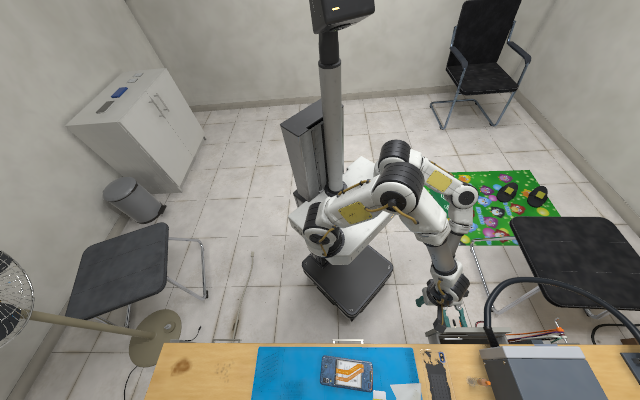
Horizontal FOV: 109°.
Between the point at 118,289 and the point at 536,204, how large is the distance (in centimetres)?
286.8

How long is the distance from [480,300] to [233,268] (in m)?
1.696

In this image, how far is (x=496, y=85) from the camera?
6.673ft

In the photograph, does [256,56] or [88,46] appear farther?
[256,56]

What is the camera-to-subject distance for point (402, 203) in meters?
0.440

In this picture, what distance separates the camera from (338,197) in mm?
591

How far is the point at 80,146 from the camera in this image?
1.735m

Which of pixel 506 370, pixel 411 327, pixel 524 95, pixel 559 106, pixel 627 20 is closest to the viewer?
pixel 506 370

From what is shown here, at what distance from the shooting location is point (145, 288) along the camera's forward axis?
1.230 m

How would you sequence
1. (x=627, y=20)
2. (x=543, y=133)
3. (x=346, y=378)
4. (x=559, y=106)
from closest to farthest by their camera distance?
1. (x=346, y=378)
2. (x=627, y=20)
3. (x=559, y=106)
4. (x=543, y=133)

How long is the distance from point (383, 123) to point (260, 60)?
154.5 centimetres

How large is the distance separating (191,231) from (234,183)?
22.79 inches

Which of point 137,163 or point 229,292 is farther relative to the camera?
point 137,163

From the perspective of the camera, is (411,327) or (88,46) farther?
(88,46)

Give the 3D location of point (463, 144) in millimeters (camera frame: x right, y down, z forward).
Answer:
(1426, -551, 2288)

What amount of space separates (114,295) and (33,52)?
5.463 ft

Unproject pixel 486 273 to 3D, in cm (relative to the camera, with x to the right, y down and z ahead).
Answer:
(112.3, 49.6, 155.3)

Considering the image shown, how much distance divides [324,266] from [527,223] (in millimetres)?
1151

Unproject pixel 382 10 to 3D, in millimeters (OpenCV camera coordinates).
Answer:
(597, -1811, 2200)

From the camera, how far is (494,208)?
6.017ft

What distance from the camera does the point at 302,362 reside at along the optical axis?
2.399 feet

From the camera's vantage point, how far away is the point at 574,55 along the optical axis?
78.12 inches

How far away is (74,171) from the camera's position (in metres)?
1.688
